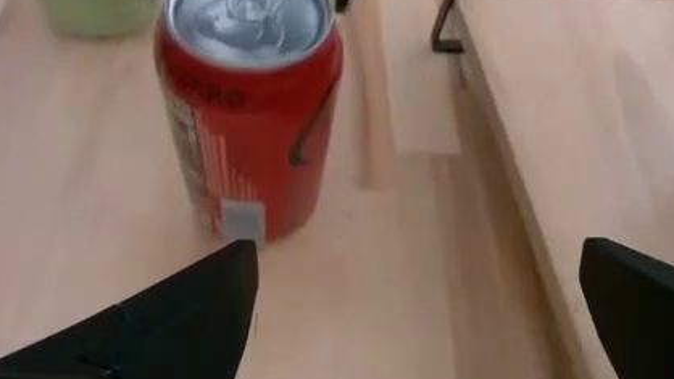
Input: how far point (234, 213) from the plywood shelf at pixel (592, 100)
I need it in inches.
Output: I'd say 7.7 in.
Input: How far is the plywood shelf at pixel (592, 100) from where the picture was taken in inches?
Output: 10.7 in or so.
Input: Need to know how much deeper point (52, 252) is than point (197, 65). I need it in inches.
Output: 3.4 in more distance.
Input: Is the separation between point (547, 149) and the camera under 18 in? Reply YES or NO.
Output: YES.
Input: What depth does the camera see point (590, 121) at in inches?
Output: The camera is 10.4 in from point (590, 121).
